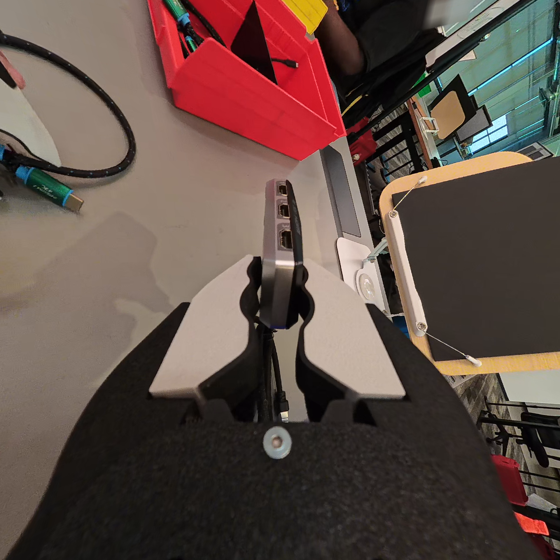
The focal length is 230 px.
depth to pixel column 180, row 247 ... 27cm.
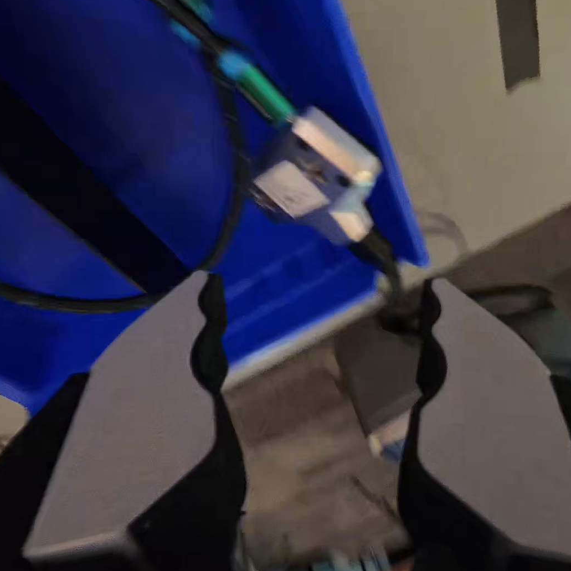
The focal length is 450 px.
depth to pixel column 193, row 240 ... 33cm.
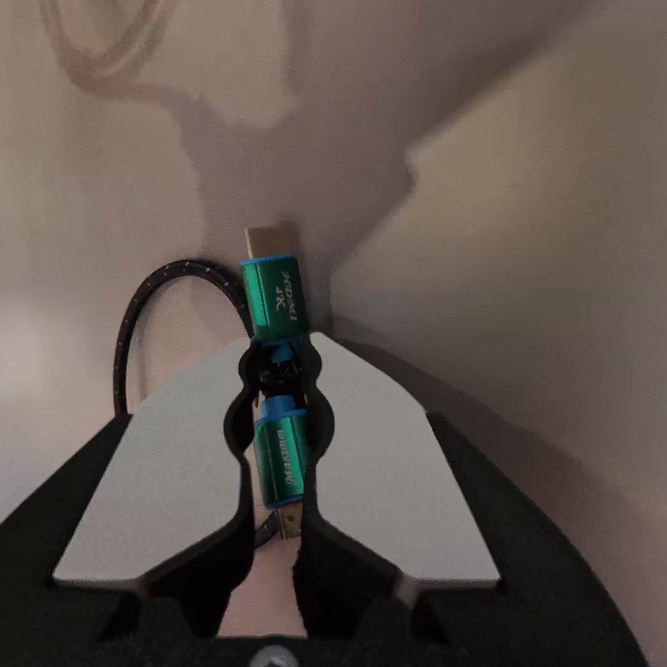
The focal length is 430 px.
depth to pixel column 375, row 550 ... 6cm.
